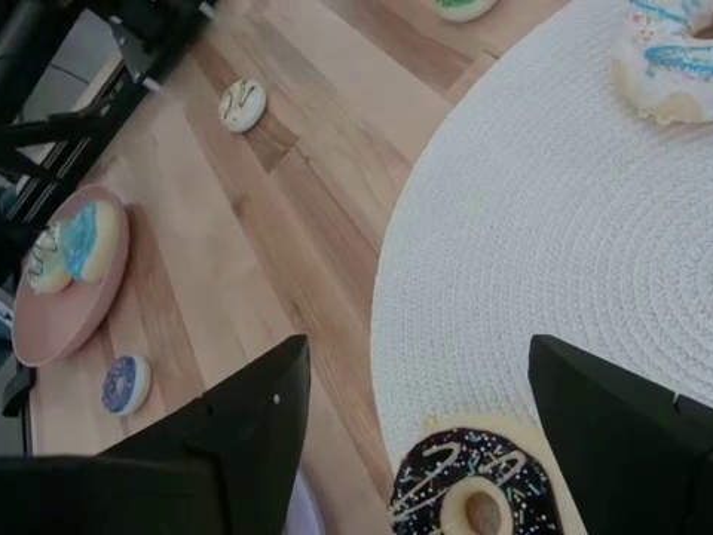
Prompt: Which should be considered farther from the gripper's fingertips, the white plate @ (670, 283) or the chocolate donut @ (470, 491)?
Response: the white plate

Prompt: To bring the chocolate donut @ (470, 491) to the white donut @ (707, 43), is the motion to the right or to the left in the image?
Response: right

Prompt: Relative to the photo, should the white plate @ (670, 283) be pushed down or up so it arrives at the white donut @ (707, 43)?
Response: up

